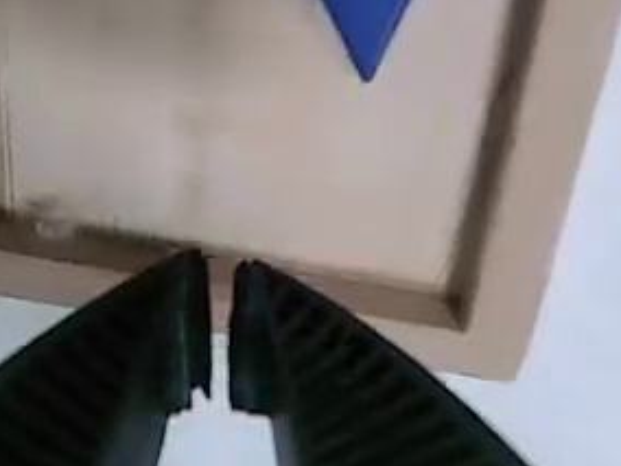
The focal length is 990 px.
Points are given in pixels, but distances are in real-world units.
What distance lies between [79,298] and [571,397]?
0.299 ft

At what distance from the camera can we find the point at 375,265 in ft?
0.57

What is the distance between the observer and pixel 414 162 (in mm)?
159

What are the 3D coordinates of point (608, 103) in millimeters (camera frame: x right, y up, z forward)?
(44, 19, 152)

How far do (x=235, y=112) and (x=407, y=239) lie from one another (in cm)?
3.7

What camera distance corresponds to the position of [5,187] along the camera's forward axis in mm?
168

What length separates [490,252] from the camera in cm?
16.4

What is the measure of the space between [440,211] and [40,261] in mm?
69

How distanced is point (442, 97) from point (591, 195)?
3.1 cm

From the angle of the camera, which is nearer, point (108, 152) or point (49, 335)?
point (49, 335)

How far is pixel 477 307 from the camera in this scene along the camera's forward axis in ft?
0.56

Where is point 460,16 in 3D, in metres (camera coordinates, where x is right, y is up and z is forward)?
(0.021, 0.031, 0.142)

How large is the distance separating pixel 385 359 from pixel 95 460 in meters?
0.03

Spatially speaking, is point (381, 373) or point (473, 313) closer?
point (381, 373)

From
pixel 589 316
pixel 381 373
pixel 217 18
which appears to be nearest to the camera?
pixel 381 373

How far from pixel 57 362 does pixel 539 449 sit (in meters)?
0.12

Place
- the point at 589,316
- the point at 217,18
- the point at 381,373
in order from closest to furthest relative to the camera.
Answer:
the point at 381,373, the point at 217,18, the point at 589,316

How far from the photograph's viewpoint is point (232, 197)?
0.17m

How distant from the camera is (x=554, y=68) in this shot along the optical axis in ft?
0.48

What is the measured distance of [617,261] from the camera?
0.559 ft

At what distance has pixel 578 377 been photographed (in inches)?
7.38

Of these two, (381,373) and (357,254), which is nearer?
(381,373)

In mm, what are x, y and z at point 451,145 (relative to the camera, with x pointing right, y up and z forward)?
(22, 14, 156)
